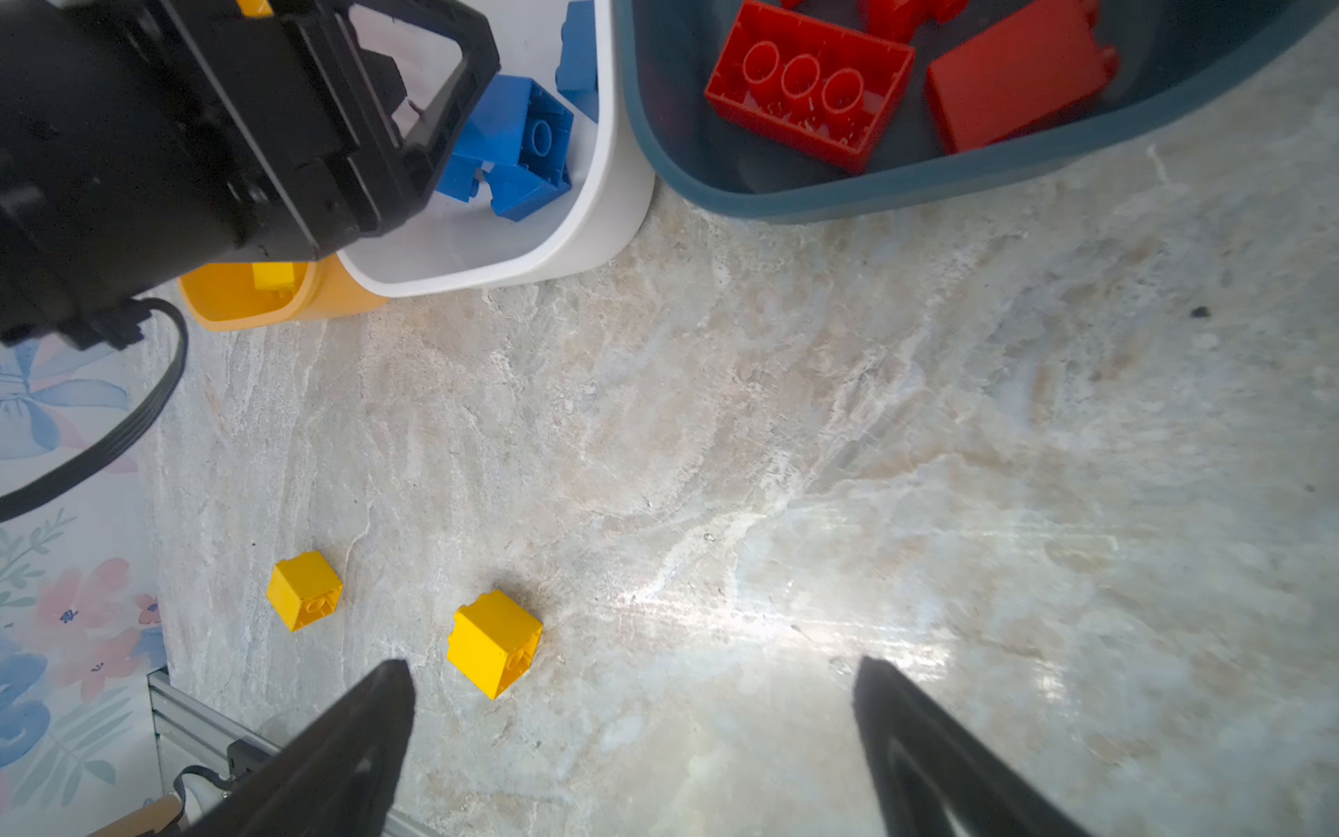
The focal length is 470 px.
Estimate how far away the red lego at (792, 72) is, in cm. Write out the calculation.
Actual size ≈ 6.5 cm
Edge pixels: (725, 45), (891, 114)
Apparent size = √((891 - 725)² + (114 - 45)²) = 180 px
Distance = focal length × actual size / apparent size = 470 × 6.5 / 180 = 17.0 cm
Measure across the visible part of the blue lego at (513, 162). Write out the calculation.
Actual size ≈ 6.2 cm
Edge pixels: (494, 210), (544, 90)
Apparent size = √((544 - 494)² + (210 - 90)²) = 130 px
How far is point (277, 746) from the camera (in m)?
0.444
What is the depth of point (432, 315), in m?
0.294
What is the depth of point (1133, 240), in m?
0.150
